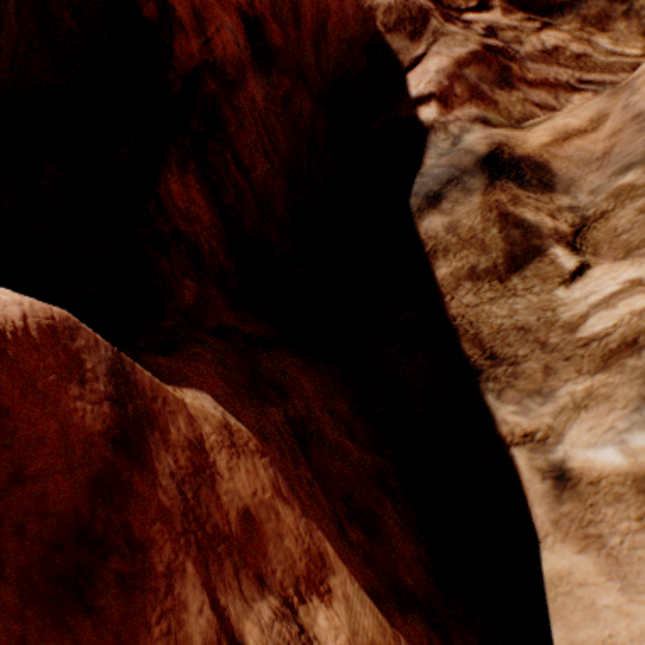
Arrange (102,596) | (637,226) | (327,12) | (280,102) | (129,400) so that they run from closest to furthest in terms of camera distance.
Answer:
(102,596) < (129,400) < (637,226) < (280,102) < (327,12)

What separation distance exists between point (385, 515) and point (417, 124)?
5975 mm

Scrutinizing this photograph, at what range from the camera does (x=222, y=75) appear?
22.7 feet

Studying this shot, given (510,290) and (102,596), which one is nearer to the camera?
(102,596)

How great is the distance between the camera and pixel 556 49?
10600 millimetres

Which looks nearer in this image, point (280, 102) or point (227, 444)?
point (227, 444)

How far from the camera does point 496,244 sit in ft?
21.4

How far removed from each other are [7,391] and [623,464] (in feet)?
14.3

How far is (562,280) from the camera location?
6.26 metres

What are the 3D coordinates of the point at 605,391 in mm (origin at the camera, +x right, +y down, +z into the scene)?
(2309, 551, 5021)

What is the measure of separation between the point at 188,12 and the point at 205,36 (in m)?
0.39

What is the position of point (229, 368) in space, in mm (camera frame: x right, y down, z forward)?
(-834, 381, 4640)

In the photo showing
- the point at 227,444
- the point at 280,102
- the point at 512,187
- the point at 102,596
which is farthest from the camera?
the point at 280,102

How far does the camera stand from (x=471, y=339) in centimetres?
622

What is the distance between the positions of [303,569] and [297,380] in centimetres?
224

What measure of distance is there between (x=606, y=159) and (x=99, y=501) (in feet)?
21.9

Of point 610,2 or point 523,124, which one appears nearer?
point 523,124

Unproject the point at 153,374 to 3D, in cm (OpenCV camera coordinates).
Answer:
(-124, 37, 380)

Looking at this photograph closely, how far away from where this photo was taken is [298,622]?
125 inches

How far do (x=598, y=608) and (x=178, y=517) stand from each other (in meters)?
3.08

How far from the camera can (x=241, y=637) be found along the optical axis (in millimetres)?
2857

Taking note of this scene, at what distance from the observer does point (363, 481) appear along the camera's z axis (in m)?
5.03

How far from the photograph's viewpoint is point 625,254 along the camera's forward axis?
5743 mm
